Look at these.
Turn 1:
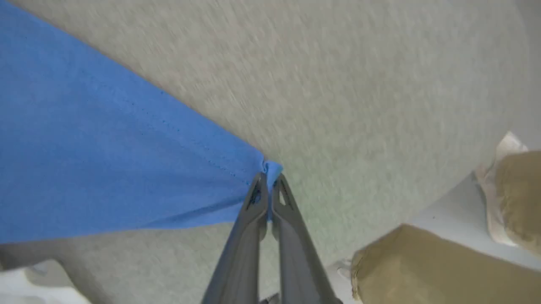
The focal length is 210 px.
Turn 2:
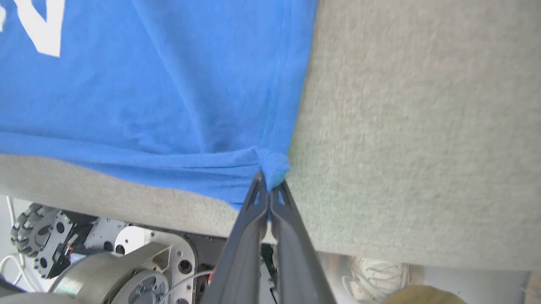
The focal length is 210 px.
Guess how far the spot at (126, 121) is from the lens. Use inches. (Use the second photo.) 5.4
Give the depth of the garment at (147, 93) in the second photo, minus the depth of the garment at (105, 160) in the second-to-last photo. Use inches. 1.1
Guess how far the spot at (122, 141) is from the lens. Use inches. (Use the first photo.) 4.1
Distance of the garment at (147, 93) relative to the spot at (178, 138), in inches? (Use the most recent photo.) 1.4
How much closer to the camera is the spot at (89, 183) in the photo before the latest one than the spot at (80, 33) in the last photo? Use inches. 1.0
